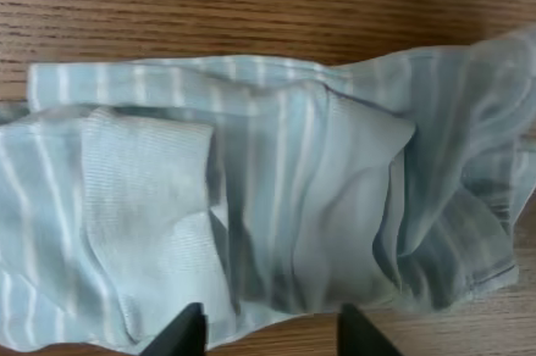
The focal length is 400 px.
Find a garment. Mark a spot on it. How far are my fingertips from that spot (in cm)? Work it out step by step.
Where the fingertips would meet: at (271, 323), depth ≈ 9.5 cm
Garment: at (270, 188), depth ≈ 13.2 cm
Ahead = object depth - fingertip depth = 13.2 - 9.5 = 3.7 cm
Right of the fingertips ≈ -0.1 cm
Down from the fingertips ≈ -3.2 cm
Distance = sqrt(ahead^2 + right^2 + down^2) = sqrt(3.7^2 + (-0.1)^2 + (-3.2)^2) = 4.9 cm
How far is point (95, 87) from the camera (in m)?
0.124
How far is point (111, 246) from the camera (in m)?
0.122
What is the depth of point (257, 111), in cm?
12.4
